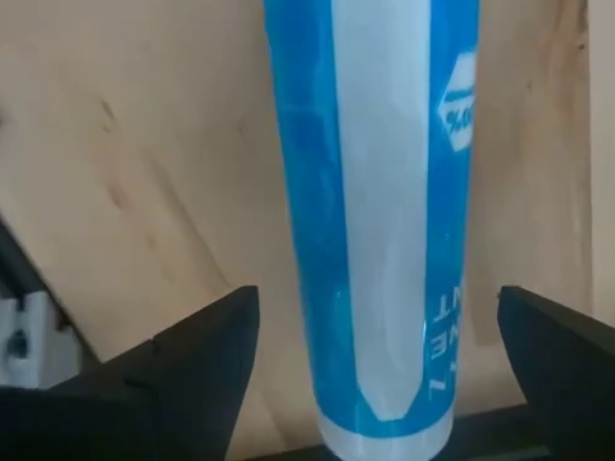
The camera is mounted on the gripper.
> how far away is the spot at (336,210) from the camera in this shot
9.1 cm
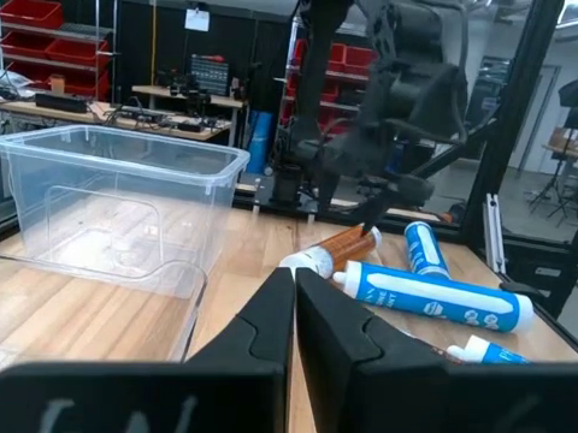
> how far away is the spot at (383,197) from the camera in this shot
48.8 cm
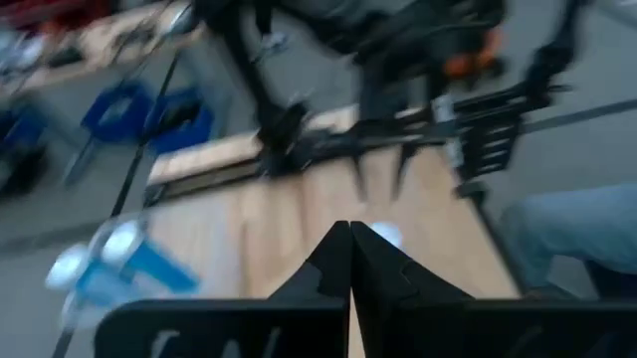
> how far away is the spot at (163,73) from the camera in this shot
326.0 cm
